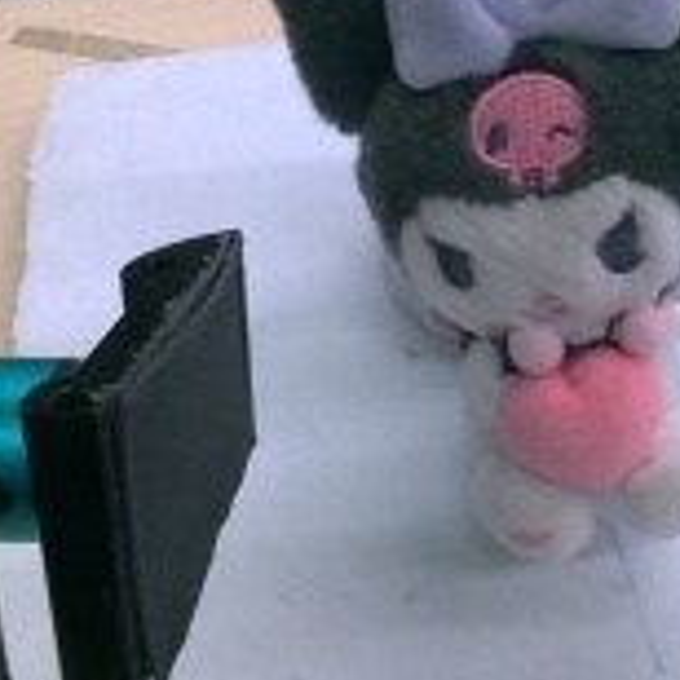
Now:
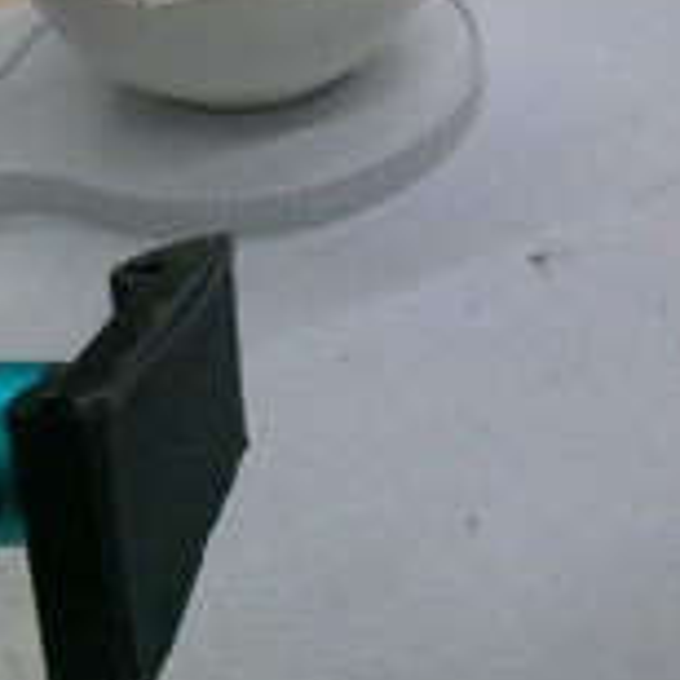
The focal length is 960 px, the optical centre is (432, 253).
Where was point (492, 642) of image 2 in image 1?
out of view
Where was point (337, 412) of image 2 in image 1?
out of view
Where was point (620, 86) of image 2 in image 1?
out of view
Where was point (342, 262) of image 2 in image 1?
out of view
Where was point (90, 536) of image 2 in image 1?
on the gripper
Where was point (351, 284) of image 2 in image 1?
out of view
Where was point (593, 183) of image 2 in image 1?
out of view
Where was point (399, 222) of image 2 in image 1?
out of view
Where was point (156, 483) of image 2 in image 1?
on the gripper
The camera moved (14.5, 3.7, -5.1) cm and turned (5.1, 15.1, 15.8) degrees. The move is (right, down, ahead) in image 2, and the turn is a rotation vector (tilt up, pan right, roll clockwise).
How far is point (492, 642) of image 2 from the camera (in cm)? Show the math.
In image 1: out of view, so can't triangulate
Estimated depth: about 19.5 cm
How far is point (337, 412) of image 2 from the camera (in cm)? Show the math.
In image 1: out of view, so can't triangulate
Estimated depth: about 23.9 cm
